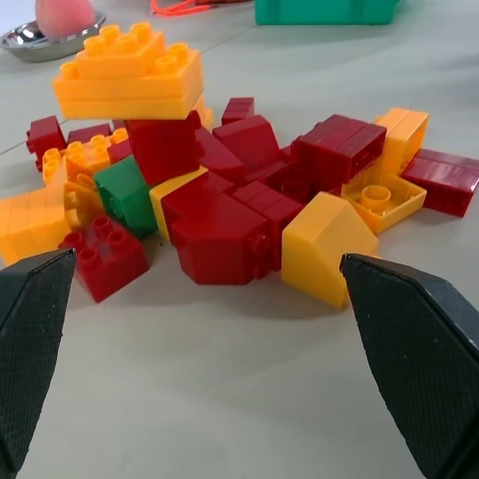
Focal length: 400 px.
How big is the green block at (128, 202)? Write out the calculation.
Physical size ≈ 4.2 cm
Opposite edges: (111, 166), (145, 236)
Size in pixels = √((145 - 111)² + (236 - 166)²) = 78 px
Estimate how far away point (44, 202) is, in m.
0.20
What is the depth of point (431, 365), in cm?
6.8
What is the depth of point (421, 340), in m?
0.07
